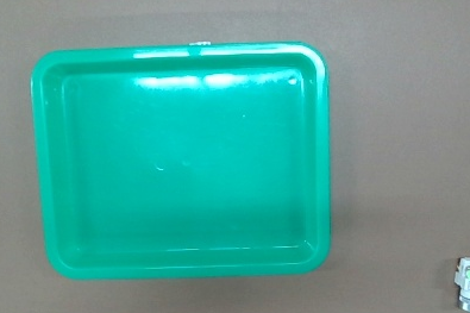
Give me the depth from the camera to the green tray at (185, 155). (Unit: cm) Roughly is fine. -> From the lens, the green tray at (185, 155) is about 55cm away.
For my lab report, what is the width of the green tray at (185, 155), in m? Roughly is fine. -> The width of the green tray at (185, 155) is 0.33m.
